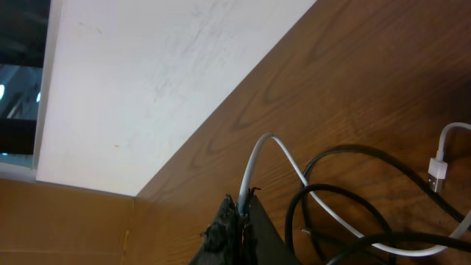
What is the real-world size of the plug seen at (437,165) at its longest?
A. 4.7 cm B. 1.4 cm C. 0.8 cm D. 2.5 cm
D
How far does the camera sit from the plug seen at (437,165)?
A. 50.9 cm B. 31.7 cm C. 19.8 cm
C
